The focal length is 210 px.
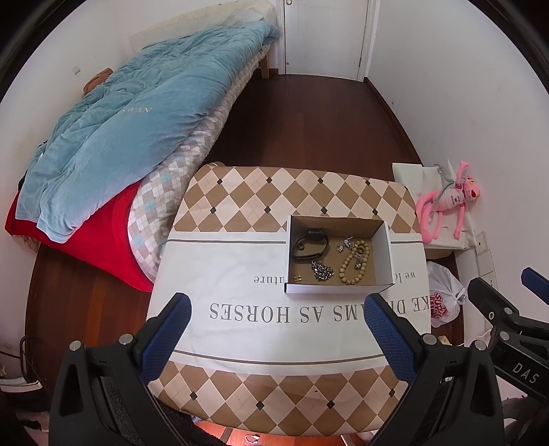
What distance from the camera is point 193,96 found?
49.6 cm

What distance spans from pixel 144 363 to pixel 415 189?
1007 millimetres

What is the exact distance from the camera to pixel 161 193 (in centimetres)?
46.4

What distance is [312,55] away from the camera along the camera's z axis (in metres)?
1.567

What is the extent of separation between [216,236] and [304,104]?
4.950 feet

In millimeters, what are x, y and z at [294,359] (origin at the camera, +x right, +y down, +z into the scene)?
(32, 213, 309)

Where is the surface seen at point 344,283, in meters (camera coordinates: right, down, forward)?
(0.127, 0.092, 0.367)

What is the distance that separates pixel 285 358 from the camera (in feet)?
1.018

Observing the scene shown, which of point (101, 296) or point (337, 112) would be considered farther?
point (337, 112)

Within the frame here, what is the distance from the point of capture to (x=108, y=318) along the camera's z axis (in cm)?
72.6

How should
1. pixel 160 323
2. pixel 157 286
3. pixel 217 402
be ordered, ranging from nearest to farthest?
1. pixel 160 323
2. pixel 217 402
3. pixel 157 286

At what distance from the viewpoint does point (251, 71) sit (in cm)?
99.3

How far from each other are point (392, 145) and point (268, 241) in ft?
4.321

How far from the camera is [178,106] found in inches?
18.13

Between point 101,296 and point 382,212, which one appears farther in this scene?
point 101,296

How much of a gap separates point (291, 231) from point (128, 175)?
405 mm

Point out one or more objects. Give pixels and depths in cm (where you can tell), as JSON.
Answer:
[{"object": "rumpled blue quilt", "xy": [137, 137], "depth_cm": 39.7}, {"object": "red blanket", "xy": [100, 247], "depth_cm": 44.0}, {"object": "white door", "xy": [326, 34]}, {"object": "bed", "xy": [192, 144], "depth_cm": 56.7}]

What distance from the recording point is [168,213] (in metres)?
0.478
